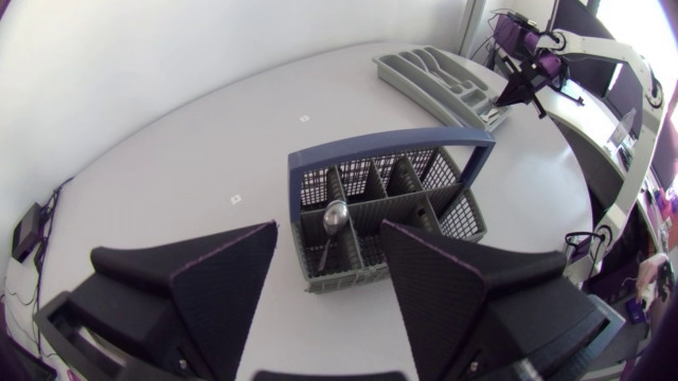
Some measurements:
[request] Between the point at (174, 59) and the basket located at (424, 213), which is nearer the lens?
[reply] basket located at (424, 213)
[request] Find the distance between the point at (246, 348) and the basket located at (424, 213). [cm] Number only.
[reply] 30.6
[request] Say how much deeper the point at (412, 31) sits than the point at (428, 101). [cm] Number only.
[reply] 37.8
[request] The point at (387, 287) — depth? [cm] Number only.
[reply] 31.3
